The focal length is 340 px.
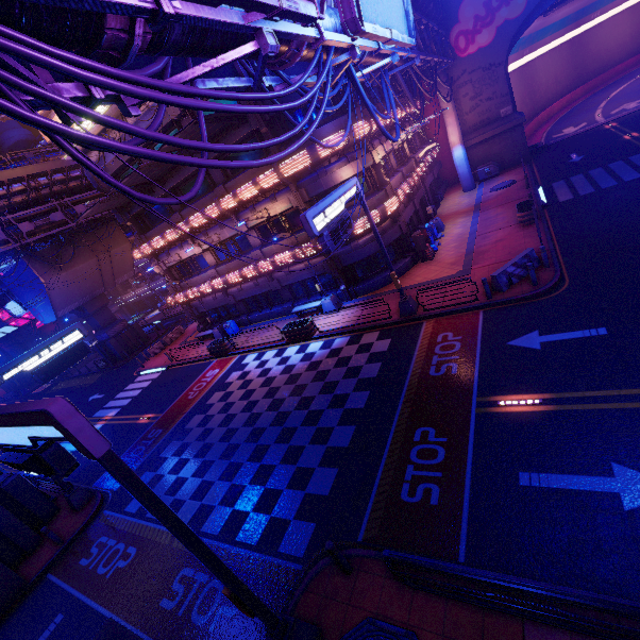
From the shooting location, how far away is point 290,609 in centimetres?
818

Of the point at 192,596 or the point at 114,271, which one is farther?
the point at 114,271

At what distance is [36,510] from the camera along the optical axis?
16576 mm

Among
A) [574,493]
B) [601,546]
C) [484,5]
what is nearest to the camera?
[601,546]

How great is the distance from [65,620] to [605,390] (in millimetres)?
18101

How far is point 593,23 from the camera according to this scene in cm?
4710

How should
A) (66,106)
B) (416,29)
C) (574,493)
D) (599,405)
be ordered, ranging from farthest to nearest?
(416,29), (599,405), (574,493), (66,106)

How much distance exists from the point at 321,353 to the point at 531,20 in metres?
34.8

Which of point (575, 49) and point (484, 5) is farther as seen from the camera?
point (575, 49)

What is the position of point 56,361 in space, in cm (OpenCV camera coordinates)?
(-1287, 204, 1691)

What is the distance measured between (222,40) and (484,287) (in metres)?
13.3

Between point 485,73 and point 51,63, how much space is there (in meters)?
37.6

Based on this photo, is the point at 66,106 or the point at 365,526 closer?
the point at 66,106

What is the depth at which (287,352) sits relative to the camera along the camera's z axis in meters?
21.0

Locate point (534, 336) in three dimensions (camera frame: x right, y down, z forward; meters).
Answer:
(7.80, 0.59, 12.25)

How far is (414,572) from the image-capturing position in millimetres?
7601

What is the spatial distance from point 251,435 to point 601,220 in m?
20.1

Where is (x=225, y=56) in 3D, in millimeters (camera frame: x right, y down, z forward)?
(-1650, -4629, 5934)

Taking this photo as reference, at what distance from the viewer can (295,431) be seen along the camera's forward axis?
46.4 feet

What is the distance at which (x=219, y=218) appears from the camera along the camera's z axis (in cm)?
2372

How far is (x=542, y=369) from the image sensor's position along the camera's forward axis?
10.8 meters

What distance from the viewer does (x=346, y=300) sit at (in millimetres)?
22940

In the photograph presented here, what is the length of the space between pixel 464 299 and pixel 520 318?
3.15m
